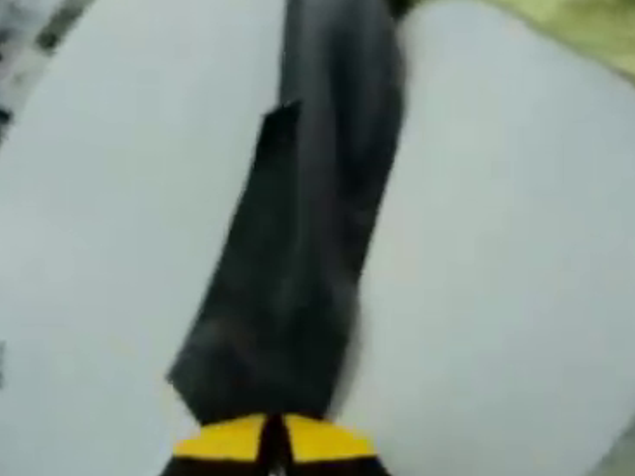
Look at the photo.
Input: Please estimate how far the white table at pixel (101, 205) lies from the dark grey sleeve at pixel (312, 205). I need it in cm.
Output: 22.3 cm
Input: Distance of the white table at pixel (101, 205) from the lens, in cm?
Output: 29.4 cm
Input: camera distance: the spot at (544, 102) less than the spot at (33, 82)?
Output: yes
